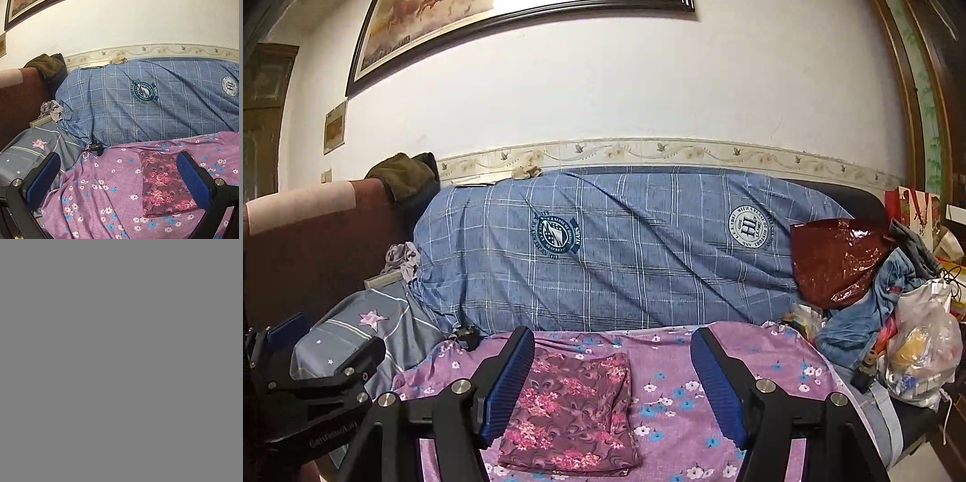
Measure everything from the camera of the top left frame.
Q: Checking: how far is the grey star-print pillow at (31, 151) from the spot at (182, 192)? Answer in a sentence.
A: A straight line from the grey star-print pillow at (31, 151) to the spot at (182, 192) would be 0.607 m long.
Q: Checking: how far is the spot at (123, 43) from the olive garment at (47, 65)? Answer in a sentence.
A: A straight line from the spot at (123, 43) to the olive garment at (47, 65) would be 0.566 m long.
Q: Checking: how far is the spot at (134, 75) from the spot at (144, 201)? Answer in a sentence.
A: A straight line from the spot at (134, 75) to the spot at (144, 201) would be 0.602 m long.
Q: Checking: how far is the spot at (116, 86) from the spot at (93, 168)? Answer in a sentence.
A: A straight line from the spot at (116, 86) to the spot at (93, 168) would be 0.435 m long.
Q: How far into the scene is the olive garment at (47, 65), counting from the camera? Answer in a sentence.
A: The image puts the olive garment at (47, 65) at a depth of 0.803 m.
